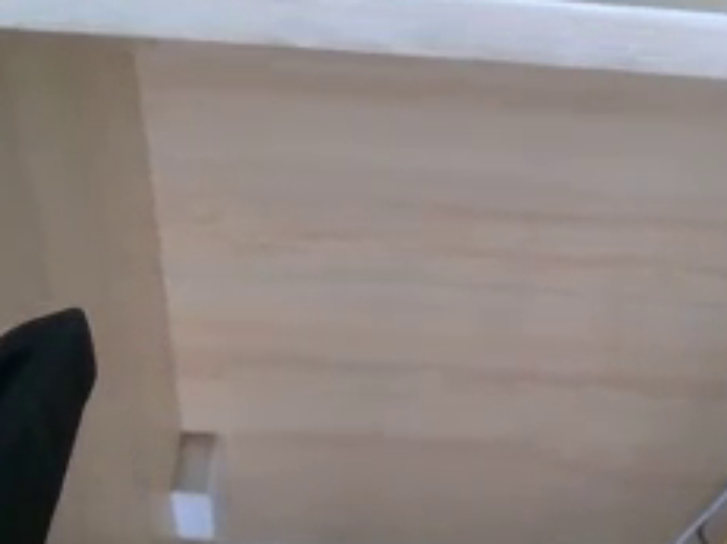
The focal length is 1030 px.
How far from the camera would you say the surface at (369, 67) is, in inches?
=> About 32.0 in.
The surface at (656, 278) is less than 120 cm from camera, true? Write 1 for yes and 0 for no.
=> 1
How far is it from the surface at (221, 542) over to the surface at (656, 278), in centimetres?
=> ~60.5 cm
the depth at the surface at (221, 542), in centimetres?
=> Roughly 121.1 cm from the viewpoint.
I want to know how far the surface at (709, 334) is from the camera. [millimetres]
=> Close to 979 mm.
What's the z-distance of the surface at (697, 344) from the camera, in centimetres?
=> The camera is 98.9 cm from the surface at (697, 344).
